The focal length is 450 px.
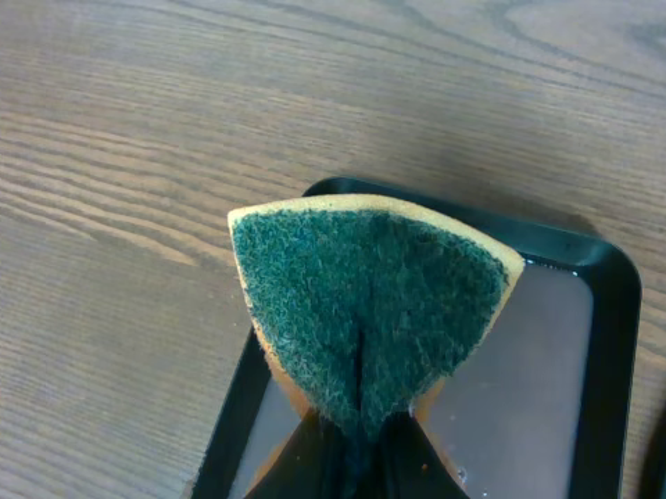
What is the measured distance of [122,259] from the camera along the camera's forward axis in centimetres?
30.2

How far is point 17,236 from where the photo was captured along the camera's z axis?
31.7cm

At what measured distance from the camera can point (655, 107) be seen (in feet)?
0.971

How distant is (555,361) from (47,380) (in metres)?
0.300

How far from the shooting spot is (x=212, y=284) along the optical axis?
0.289 metres

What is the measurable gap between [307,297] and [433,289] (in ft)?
0.076

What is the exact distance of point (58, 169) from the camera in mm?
333

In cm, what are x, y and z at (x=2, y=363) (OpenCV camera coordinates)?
(-20.3, 7.0, 28.7)

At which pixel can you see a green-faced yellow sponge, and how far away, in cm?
(371, 290), 8.2 cm

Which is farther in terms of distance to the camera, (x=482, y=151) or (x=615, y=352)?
(x=482, y=151)

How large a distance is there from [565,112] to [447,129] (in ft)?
0.272

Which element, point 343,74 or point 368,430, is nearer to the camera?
point 368,430

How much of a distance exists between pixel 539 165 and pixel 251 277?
0.865 feet

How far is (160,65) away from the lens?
35.6 cm

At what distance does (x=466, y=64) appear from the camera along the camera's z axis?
325 mm

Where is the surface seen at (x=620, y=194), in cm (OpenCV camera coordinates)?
(18.6, -3.5, 27.8)

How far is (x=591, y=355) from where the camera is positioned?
0.245 metres

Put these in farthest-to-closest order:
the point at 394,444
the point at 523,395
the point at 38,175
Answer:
1. the point at 38,175
2. the point at 523,395
3. the point at 394,444
